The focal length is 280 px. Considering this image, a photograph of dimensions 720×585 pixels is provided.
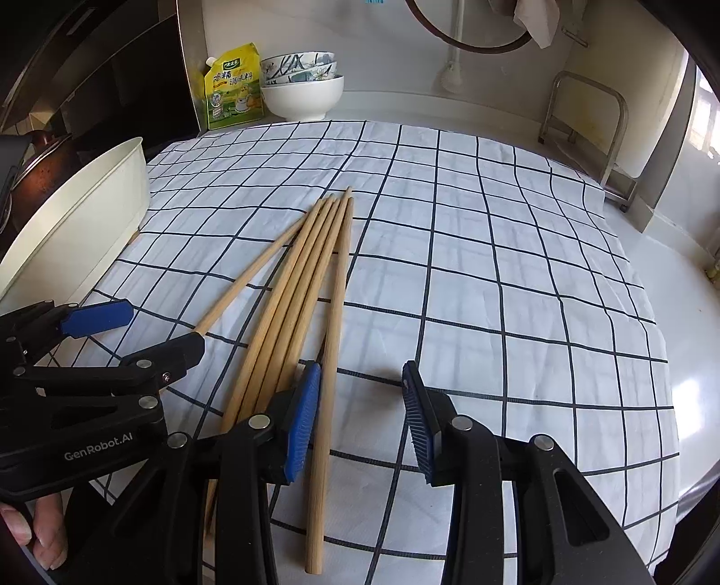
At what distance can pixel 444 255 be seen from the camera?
0.176 meters

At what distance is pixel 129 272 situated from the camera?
0.571 ft

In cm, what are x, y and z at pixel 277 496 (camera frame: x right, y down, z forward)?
(-3.5, 7.9, 9.3)

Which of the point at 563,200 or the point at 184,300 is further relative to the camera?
the point at 563,200

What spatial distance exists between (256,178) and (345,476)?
0.885 ft

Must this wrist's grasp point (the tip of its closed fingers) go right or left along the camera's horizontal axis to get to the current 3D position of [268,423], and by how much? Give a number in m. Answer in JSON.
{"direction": "left", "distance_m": 0.029}

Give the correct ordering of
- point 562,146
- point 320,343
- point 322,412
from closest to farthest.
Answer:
point 322,412 < point 320,343 < point 562,146

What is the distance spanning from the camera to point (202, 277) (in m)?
0.165

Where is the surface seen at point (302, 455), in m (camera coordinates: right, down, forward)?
(-0.018, 0.046, 0.076)

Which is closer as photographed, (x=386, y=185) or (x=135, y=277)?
(x=135, y=277)

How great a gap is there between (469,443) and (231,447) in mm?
66

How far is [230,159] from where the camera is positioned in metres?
0.289

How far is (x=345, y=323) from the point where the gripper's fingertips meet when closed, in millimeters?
34

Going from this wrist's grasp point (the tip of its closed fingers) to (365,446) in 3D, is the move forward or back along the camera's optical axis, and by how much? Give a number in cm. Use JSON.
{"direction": "back", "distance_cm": 2.2}

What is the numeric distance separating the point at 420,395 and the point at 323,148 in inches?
11.64

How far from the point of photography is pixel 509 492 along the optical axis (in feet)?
0.298

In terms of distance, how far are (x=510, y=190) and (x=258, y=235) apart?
0.244 m

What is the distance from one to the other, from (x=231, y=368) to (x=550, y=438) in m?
0.142

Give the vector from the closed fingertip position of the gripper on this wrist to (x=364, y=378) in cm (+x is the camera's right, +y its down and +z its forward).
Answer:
(0.0, -0.3, -0.2)

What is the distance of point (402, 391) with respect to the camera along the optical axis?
0.119 metres

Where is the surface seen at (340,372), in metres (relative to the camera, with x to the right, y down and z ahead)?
(-0.010, 0.031, 0.129)

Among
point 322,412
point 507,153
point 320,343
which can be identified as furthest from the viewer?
point 507,153

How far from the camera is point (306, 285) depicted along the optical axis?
15.6cm

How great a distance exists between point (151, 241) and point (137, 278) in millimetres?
47

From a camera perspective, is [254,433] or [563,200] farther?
[563,200]

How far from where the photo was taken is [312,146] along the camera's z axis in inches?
11.27

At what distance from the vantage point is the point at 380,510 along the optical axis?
0.090 meters
